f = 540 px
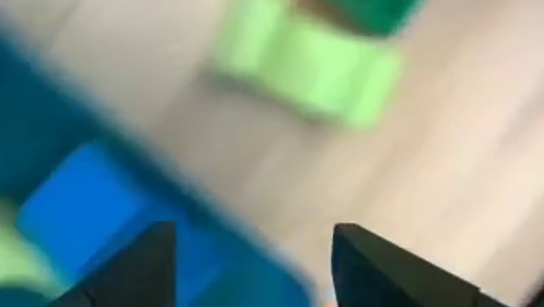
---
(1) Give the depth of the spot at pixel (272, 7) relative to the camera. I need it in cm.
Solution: 17.1 cm
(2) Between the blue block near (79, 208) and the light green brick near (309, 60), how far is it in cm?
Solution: 10.3 cm
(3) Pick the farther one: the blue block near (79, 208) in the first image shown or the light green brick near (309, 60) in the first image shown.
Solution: the light green brick
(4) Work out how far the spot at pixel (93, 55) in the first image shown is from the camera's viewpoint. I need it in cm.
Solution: 18.0 cm
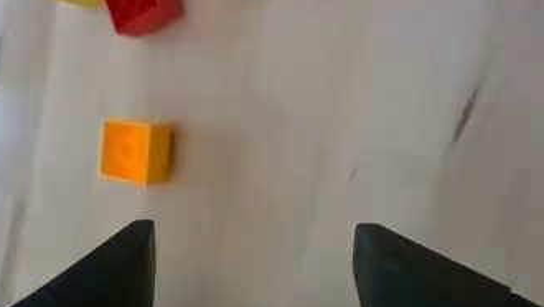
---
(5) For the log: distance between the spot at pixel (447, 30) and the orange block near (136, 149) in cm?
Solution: 15.4 cm
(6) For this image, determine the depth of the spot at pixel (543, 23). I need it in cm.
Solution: 21.5 cm
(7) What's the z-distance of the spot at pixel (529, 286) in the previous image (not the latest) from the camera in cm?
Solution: 31.3 cm
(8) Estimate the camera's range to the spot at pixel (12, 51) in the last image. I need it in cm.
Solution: 33.3 cm
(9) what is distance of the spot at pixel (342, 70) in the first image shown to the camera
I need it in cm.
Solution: 19.9 cm
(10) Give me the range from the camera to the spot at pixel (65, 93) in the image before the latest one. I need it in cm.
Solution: 17.8 cm
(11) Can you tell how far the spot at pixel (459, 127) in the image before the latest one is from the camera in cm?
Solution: 25.8 cm
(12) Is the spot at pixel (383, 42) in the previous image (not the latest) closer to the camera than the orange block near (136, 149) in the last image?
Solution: yes
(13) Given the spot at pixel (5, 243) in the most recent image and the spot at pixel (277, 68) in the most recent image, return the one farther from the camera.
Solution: the spot at pixel (5, 243) in the most recent image
